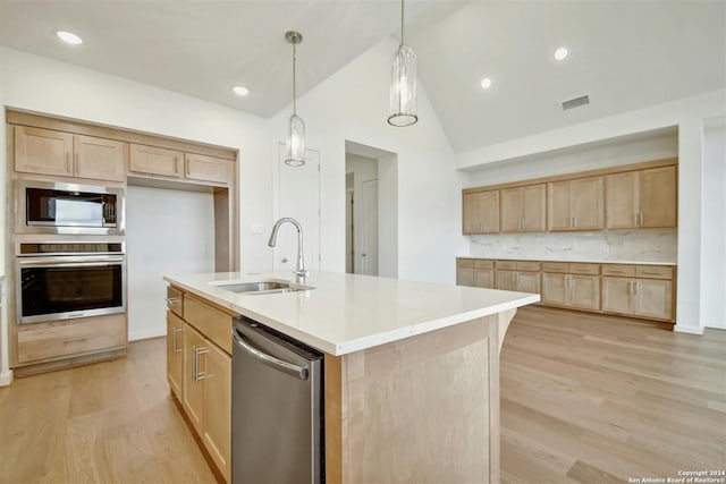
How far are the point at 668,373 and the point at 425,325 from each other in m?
2.97

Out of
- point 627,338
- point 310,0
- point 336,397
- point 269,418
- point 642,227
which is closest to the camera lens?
point 336,397

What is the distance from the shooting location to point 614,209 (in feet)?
15.3

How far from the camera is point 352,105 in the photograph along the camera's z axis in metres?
4.75

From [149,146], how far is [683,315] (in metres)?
6.17

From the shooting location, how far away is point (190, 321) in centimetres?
176

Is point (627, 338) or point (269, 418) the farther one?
point (627, 338)

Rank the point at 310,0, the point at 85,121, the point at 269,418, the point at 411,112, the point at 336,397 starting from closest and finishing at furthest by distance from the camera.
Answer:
the point at 336,397 < the point at 269,418 < the point at 411,112 < the point at 310,0 < the point at 85,121

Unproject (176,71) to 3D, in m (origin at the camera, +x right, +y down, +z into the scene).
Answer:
(-1.64, -1.49, 2.88)

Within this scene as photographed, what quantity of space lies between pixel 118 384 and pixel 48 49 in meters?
2.66

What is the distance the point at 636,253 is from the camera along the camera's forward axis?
4797 millimetres

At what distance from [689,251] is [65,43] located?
6434 mm

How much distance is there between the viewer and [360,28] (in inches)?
92.4

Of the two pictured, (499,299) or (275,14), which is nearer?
(499,299)

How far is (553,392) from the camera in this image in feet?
7.61

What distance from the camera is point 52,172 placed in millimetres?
2730

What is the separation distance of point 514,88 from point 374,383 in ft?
17.3

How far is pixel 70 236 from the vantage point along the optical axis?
2.81 m

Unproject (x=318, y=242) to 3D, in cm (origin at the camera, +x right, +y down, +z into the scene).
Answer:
(-59, 0, 432)

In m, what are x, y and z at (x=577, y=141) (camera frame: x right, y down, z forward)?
(3.18, -1.49, 4.86)

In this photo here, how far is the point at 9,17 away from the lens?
7.13 ft

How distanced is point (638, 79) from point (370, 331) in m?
5.13

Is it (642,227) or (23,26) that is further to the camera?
(642,227)
